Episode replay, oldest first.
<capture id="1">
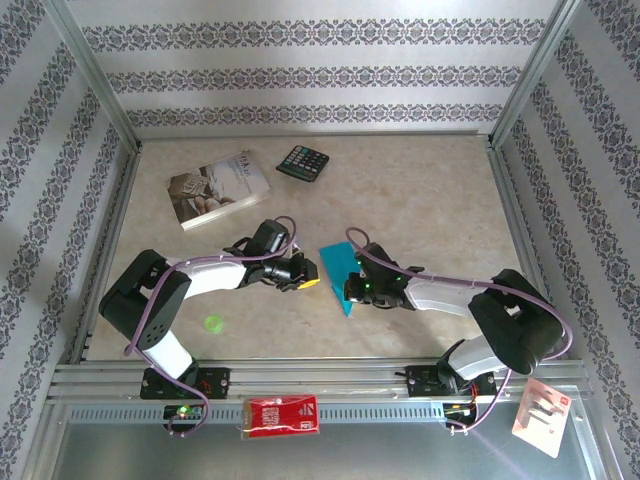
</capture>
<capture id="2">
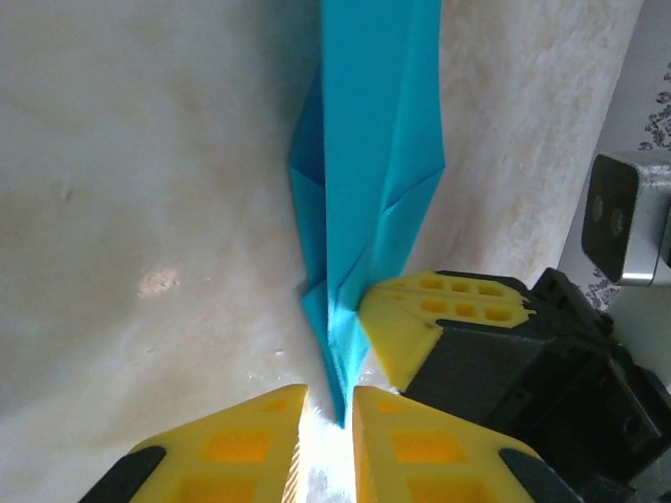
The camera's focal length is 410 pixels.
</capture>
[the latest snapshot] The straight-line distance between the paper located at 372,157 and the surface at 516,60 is 141 millimeters.
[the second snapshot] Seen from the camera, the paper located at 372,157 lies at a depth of 146 millimeters.
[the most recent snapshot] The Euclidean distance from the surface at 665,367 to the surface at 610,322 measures 26 millimeters.
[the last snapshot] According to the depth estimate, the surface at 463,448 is 66 millimeters from the camera.
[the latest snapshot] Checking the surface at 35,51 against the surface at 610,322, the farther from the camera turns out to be the surface at 610,322.
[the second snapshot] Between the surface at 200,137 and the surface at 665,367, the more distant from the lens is the surface at 665,367.
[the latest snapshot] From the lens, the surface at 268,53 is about 105 millimeters away.
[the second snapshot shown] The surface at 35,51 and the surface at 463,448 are 97 millimeters apart.
